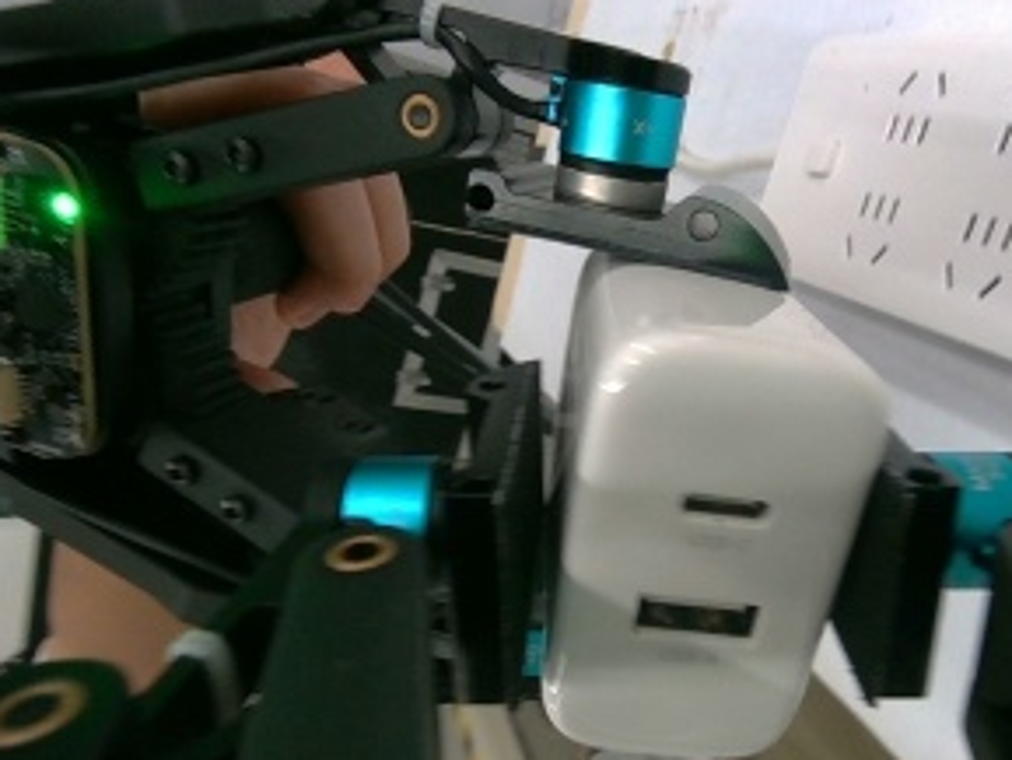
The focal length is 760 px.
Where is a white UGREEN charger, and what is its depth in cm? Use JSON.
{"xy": [726, 404], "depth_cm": 5.5}
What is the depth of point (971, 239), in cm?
21.3
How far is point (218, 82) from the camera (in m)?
0.10
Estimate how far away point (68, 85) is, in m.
0.08
